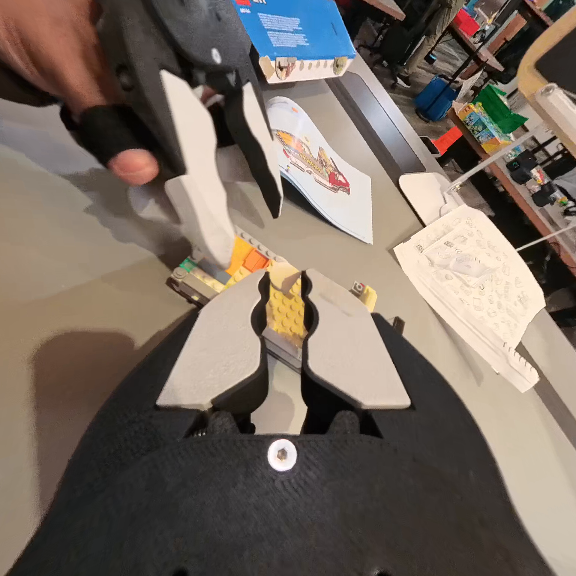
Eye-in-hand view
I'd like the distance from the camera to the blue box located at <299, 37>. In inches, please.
11.7 inches.
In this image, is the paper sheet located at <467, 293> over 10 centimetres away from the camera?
Yes.
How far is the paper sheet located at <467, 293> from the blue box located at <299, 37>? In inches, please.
15.1 inches.
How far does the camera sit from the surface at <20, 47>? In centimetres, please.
10.8 centimetres.
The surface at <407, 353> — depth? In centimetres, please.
7.8 centimetres.
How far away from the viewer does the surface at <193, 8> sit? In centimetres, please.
11.2 centimetres.
